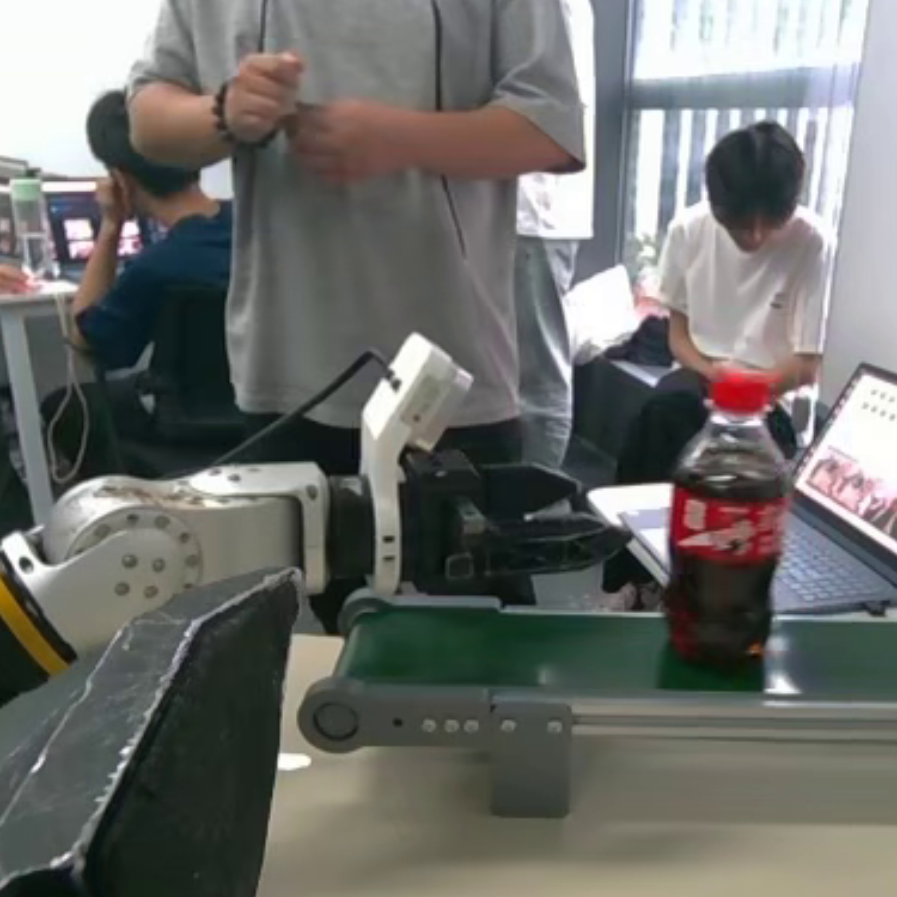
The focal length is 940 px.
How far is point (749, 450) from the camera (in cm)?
47.2
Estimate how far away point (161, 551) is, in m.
0.36
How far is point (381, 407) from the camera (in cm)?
43.1
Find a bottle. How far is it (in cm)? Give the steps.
Pixel: (728, 479)
Edges: (719, 664), (737, 371)
Apparent size = sqrt((737 - 719)**2 + (664 - 371)**2) = 294 px
Real size ~ 15.4 cm
Distance = focal length * real size / apparent size = 940 * 15.4 / 294 = 49.2 cm
